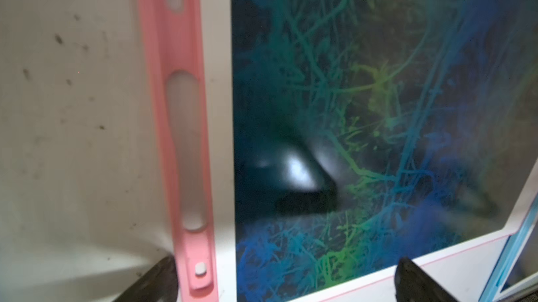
The alignment correction needed for the pink-edged writing tablet @ <382, 101> in the gripper frame is 4.4 centimeters to the right and 5.9 centimeters up.
Along the gripper's pointing direction, the pink-edged writing tablet @ <382, 101> lies ahead of the fingertips by 3.6 centimeters.
